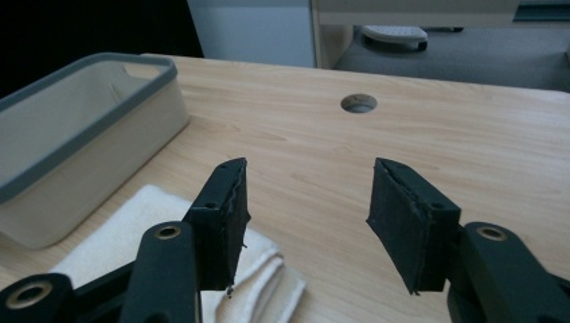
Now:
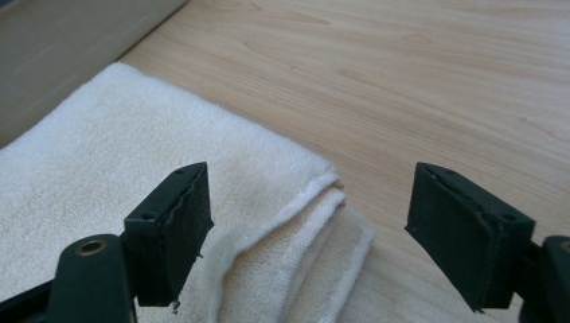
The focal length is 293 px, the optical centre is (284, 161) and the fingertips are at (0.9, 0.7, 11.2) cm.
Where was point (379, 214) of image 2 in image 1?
[314, 271]
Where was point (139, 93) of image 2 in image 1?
[165, 206]
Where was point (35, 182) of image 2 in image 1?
[107, 263]
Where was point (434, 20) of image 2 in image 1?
[354, 136]
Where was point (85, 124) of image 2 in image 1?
[133, 226]
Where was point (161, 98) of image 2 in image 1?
[178, 209]
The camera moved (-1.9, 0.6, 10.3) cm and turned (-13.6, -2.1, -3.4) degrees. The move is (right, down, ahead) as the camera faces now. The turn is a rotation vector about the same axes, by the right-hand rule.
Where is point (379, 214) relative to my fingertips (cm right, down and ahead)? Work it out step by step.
Same point in image 1: (314, 271)
Lens distortion: small
With the camera's turn undone = (314, 271) rotated by (13.6, 2.1, 3.4) degrees = (319, 199)
Parallax in x = 319 − 379 = -60 px
Pixels from centre = 319 − 284 = 35 px
Depth = (focal length × move right − pixels from centre × move ahead) / parallax = (293 × (-1.9) − 35 × 10.3) / (-60) = (-556.7 − 360.5) / (-60) = -917.2 / (-60) = 15.3 cm
Right of the camera = (x − centre x) × depth / focal length = (379 − 284) × 15.3 / 293 = 5.0 cm
Down from the camera = (y − centre y) × depth / focal length = (214 − 161) × 15.3 / 293 = 2.8 cm
Offset = (right, down, depth) − fingertips = (5.0, 2.8, 15.3) − (0.9, 0.7, 11.2) = (4.1, 2.1, 4.1) cm
Between the fingers? no
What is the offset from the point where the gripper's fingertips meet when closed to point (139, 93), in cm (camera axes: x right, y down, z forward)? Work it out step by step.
Same point in image 1: (165, 206)
Lens distortion: small
With the camera's turn undone = (165, 206) rotated by (13.6, 2.1, 3.4) degrees = (178, 129)
Parallax in x = 178 − 139 = 39 px
Pixels from centre = 178 − 284 = -106 px
Depth = (focal length × move right − pixels from centre × move ahead) / parallax = (293 × (-1.9) − (-106) × 10.3) / 39 = (-556.7 − (-1091.8)) / 39 = 535.1 / 39 = 13.7 cm
Right of the camera = (x − centre x) × depth / focal length = (139 − 284) × 13.7 / 293 = -6.8 cm
Down from the camera = (y − centre y) × depth / focal length = (93 − 161) × 13.7 / 293 = -3.2 cm
Offset = (right, down, depth) − fingertips = (-6.8, -3.2, 13.7) − (0.9, 0.7, 11.2) = (-7.7, -3.9, 2.5) cm
Between the fingers? no
